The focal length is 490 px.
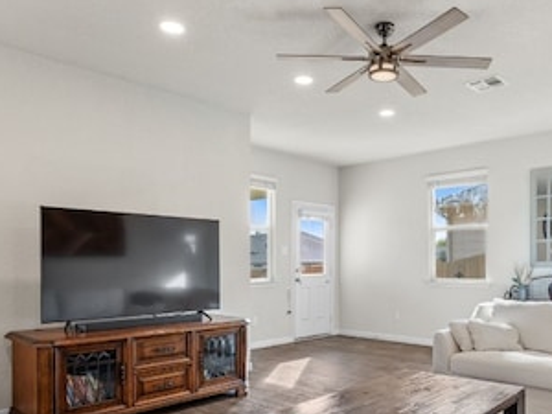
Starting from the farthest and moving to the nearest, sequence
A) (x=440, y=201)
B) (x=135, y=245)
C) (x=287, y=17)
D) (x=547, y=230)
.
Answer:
(x=440, y=201) > (x=547, y=230) > (x=135, y=245) > (x=287, y=17)

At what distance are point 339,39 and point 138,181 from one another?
7.08 feet

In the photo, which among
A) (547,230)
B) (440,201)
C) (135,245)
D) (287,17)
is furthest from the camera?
(440,201)

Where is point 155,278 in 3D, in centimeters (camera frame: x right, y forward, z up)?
(-94, 404, -60)

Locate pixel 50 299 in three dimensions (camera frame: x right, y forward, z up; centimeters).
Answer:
(-153, 355, -66)

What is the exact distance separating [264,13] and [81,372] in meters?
2.68

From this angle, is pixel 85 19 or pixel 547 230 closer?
pixel 85 19

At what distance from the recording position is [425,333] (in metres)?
6.54

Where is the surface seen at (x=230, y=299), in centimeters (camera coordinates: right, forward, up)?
(-44, 503, -97)

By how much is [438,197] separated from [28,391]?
5.37m

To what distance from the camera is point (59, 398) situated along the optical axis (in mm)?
3264

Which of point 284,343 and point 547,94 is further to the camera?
point 284,343

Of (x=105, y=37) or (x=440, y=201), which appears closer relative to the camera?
(x=105, y=37)

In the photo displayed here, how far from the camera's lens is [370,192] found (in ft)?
24.5

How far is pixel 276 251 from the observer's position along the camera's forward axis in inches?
269

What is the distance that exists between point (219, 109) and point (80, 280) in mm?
2283

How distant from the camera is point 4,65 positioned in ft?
13.1

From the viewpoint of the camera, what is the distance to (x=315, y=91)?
4.60m

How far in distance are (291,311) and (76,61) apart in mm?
4194

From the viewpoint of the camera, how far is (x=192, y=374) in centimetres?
389

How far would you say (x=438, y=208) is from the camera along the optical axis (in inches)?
264

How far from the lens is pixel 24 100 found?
13.3ft

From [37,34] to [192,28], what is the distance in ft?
3.57
